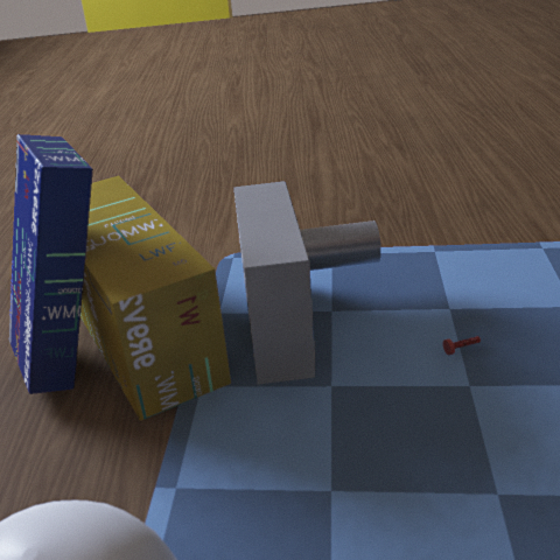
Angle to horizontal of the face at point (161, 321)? 90°.
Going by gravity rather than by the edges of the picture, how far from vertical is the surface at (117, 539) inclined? 54°.
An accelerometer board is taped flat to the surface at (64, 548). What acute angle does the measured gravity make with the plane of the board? 80°.
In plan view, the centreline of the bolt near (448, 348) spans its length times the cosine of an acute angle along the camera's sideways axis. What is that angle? 17°.
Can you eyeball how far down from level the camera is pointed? 31°.
